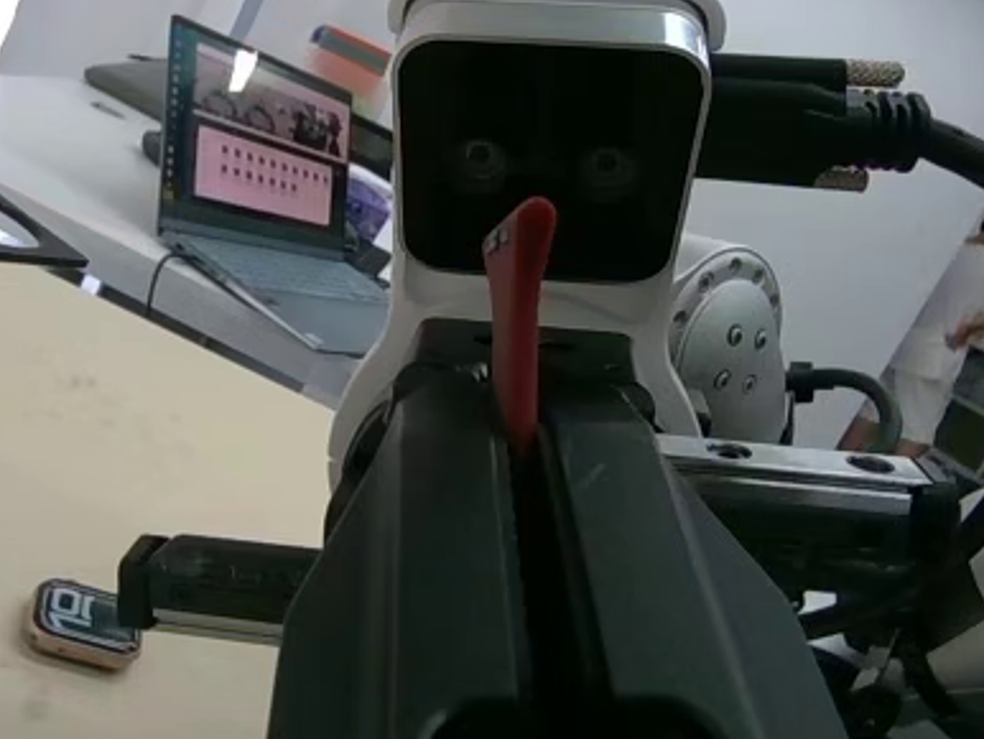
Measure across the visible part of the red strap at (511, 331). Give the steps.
Real size ≈ 1.8 cm
Endpoints: (502, 422), (524, 202)
Size in pixels = √((524 − 502)² + (422 − 202)²) = 221 px
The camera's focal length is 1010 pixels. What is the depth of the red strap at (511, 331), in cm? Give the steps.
Depth = focal length × real size / size in pixels = 1010 × 1.8 / 221 = 8.2 cm
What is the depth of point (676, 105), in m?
0.13
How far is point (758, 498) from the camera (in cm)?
15.8
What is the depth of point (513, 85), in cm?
13.3
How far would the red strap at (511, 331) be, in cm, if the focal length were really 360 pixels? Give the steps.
Depth = focal length × real size / size in pixels = 360 × 1.8 / 221 = 2.9 cm
